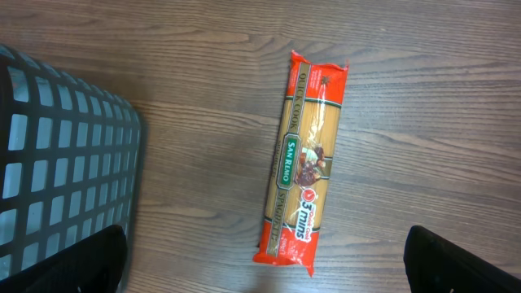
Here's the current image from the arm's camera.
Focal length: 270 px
How far apart are the fingertips and the grey basket seen at (71, 125)?
24.0 cm
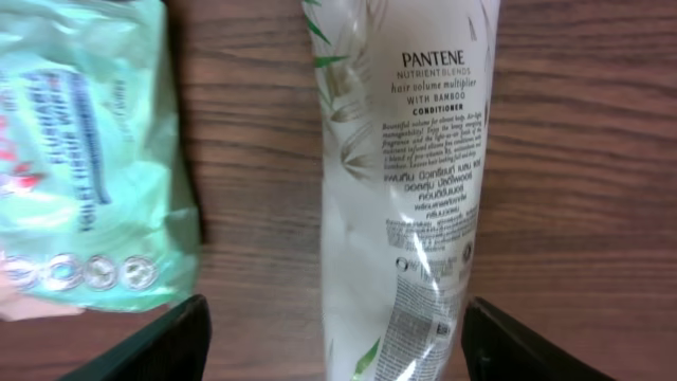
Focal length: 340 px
How far apart are the fingertips and the tube seen at (403, 51)?
7.5 cm
